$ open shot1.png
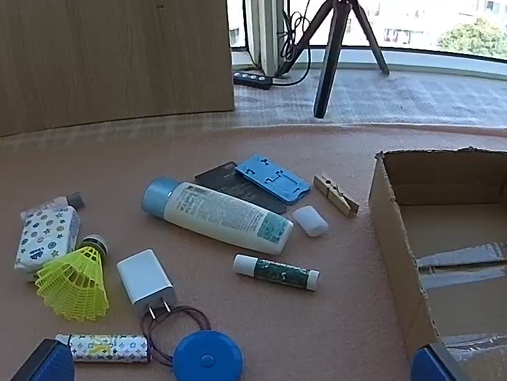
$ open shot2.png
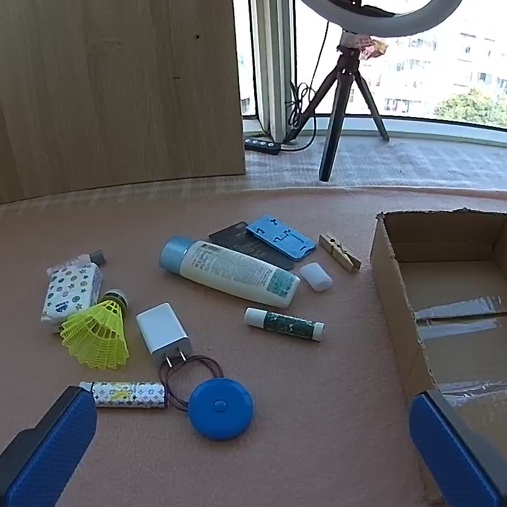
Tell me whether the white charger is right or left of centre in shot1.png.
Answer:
left
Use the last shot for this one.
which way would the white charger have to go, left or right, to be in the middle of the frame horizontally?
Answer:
right
